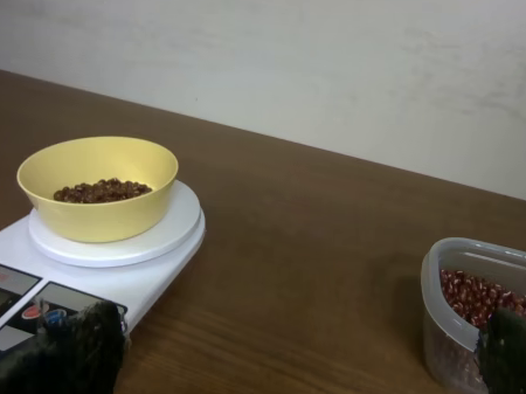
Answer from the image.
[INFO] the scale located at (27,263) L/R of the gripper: Left.
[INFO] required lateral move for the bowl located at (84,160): Left.
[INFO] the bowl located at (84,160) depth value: 36 centimetres.
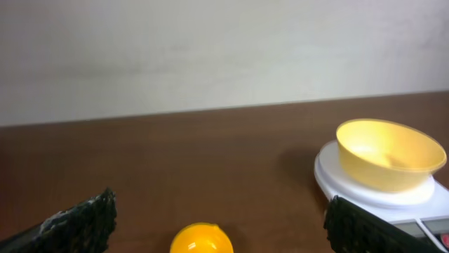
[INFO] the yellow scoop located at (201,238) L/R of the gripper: Left.
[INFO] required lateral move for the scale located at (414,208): Right.
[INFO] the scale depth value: 28 centimetres.
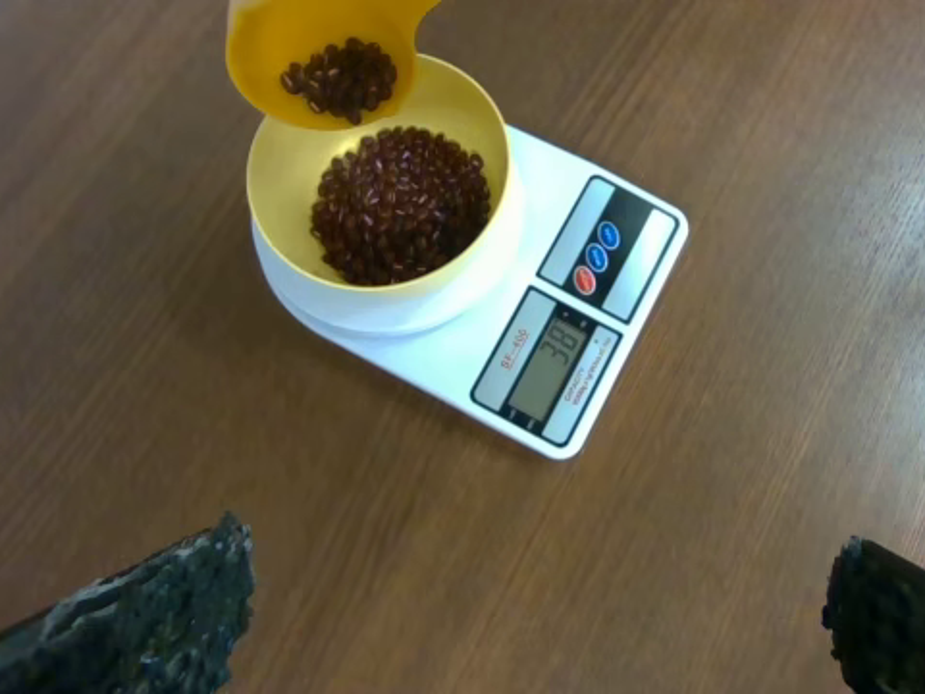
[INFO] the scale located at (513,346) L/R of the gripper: Left.
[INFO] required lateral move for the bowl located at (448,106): Left.
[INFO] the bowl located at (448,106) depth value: 31 centimetres.
